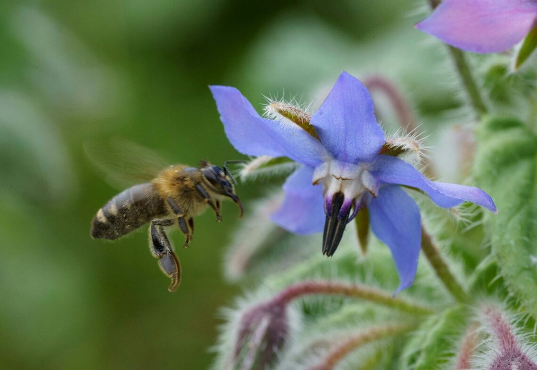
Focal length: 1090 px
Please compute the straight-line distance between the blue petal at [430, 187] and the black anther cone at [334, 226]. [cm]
about 1.0cm

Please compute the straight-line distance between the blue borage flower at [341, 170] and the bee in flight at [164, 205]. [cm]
about 1.9cm

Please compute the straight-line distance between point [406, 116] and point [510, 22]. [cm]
about 3.2cm

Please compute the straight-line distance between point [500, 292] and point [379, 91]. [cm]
about 3.2cm

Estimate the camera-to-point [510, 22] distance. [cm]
about 9.5cm

